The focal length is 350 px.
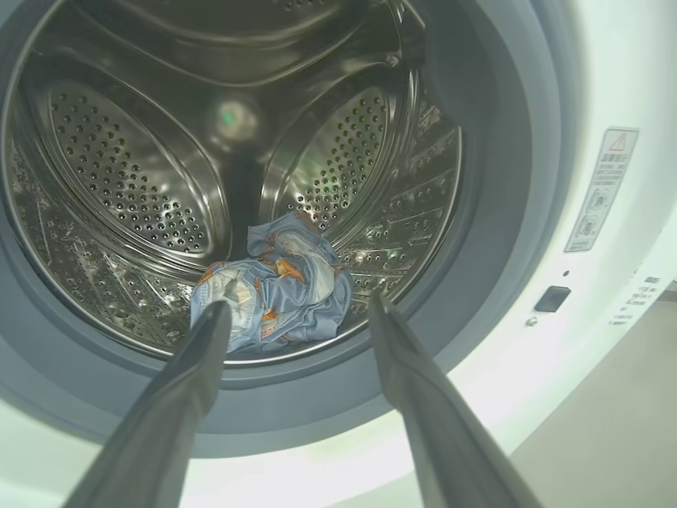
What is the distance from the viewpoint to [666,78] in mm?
168

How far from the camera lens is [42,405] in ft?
0.55

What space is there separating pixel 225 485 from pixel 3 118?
11.16 inches

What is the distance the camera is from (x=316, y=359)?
0.969 feet

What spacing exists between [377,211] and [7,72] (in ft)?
1.48

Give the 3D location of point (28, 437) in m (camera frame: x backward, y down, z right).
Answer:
(-0.174, 0.103, -0.173)

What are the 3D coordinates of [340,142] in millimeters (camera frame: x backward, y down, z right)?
(-480, -155, 1)

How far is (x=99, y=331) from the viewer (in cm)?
23.5

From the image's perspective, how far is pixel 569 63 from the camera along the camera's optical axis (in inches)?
5.83

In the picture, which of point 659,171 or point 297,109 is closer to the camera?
point 659,171

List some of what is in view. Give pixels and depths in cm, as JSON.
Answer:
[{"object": "drum", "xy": [140, 176], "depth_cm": 41.6}]

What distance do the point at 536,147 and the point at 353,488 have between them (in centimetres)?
29.7

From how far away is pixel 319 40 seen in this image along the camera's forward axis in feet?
1.25

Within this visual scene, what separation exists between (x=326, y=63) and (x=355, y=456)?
41.5cm

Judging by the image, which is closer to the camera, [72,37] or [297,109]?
[72,37]

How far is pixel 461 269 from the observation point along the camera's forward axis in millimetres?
247

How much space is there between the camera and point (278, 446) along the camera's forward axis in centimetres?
25.7

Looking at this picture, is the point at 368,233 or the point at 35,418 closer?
the point at 35,418
